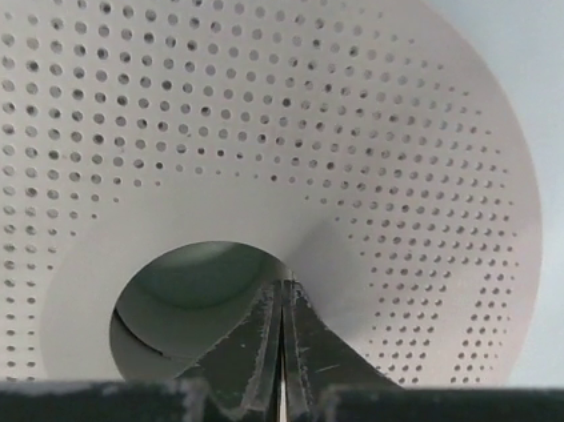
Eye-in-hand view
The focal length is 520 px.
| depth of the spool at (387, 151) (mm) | 139 |
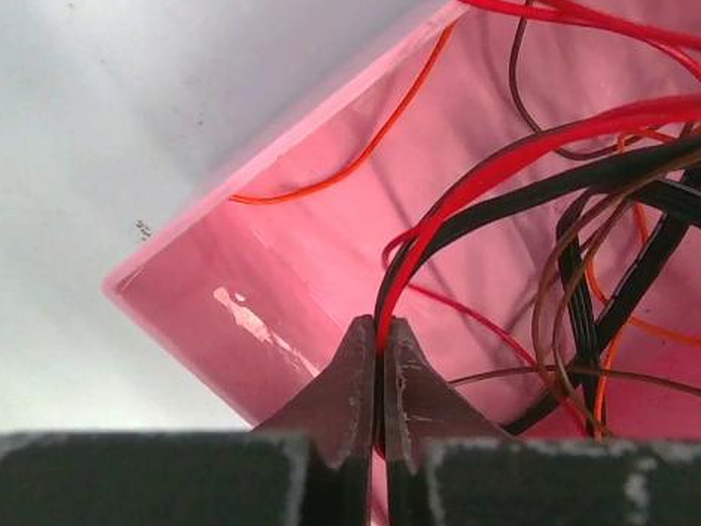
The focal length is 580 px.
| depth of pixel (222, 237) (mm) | 172 |
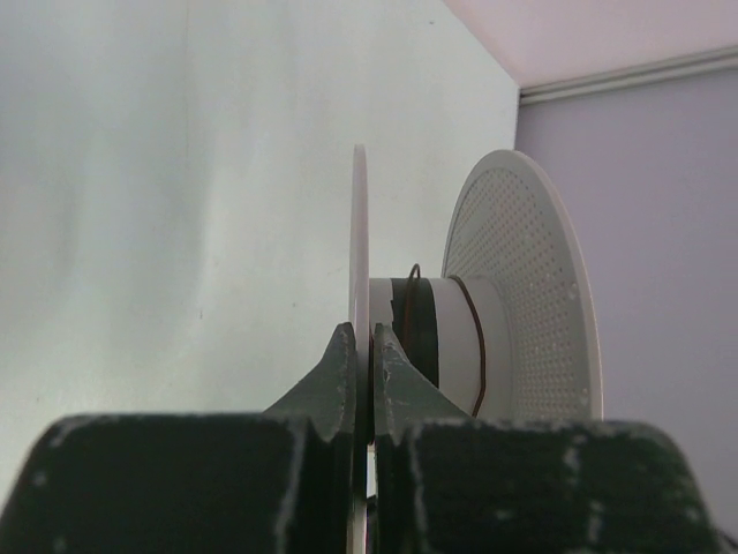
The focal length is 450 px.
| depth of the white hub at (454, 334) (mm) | 183 |
